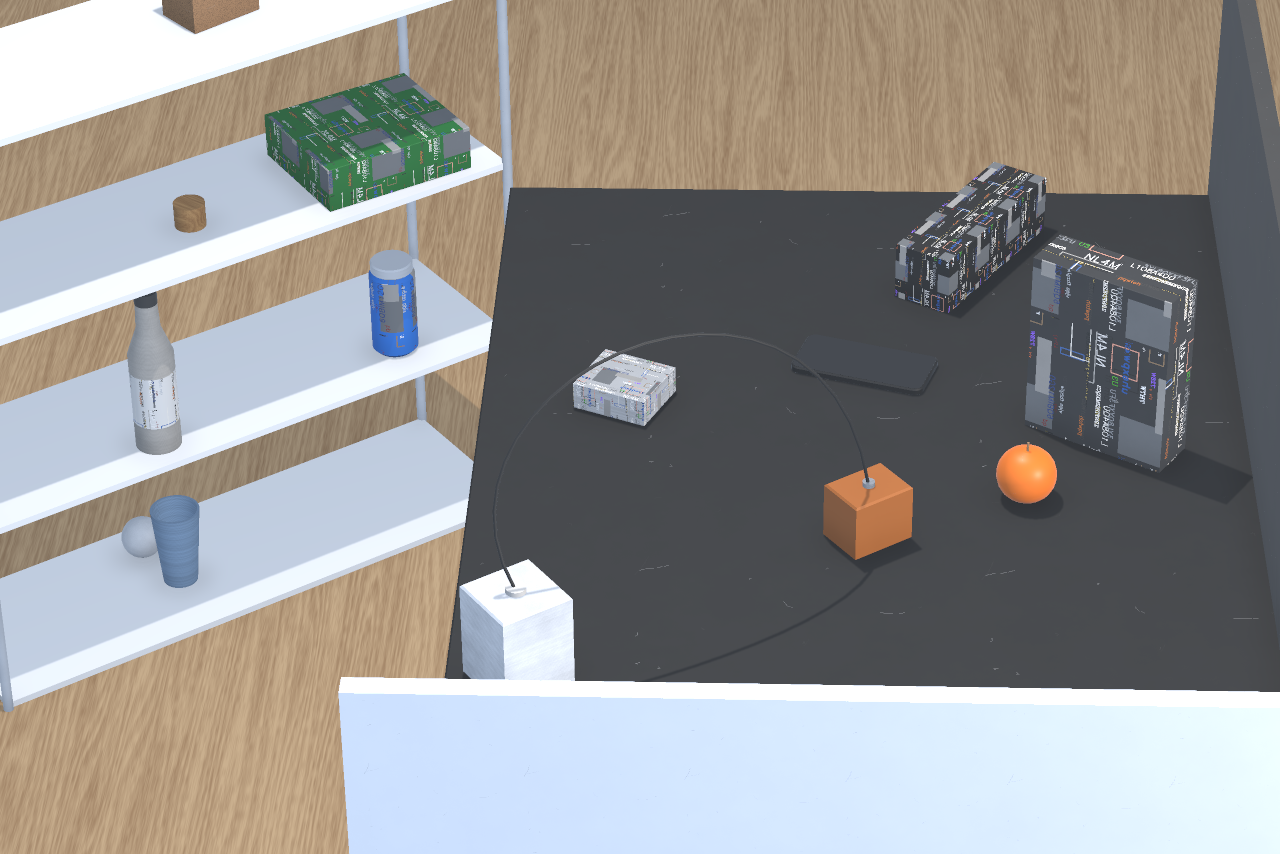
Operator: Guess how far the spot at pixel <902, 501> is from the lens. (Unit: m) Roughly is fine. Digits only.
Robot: 4.0
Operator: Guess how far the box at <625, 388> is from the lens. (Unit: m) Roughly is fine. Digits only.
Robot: 4.2
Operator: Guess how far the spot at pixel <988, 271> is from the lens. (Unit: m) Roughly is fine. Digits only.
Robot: 4.4
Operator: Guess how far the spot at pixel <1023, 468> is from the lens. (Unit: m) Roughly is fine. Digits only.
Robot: 4.0
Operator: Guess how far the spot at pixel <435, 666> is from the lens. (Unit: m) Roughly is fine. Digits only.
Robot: 5.2
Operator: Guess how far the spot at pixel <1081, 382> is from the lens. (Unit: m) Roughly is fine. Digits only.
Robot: 4.1
